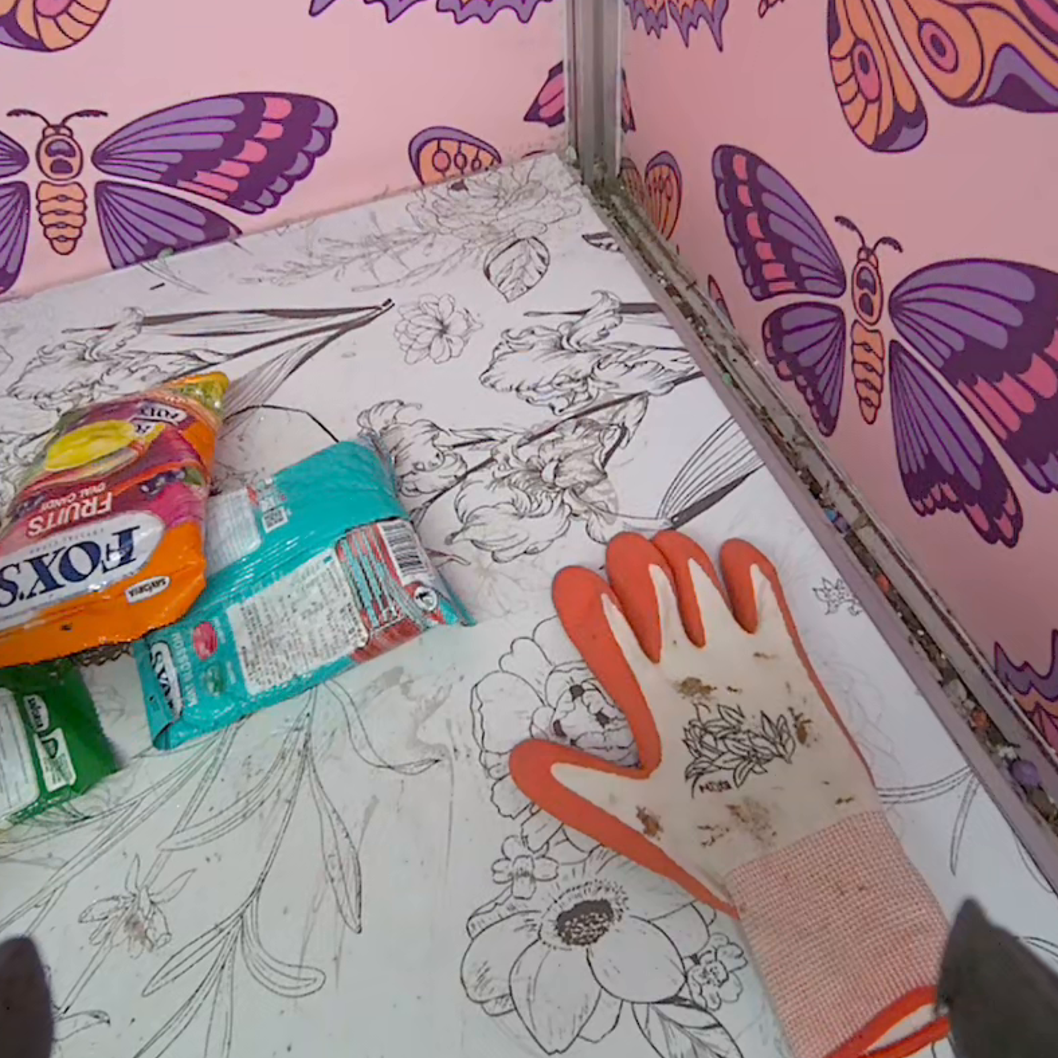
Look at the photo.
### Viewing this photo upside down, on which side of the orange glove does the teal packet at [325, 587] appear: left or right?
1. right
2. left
1

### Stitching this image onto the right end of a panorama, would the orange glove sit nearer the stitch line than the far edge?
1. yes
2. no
2

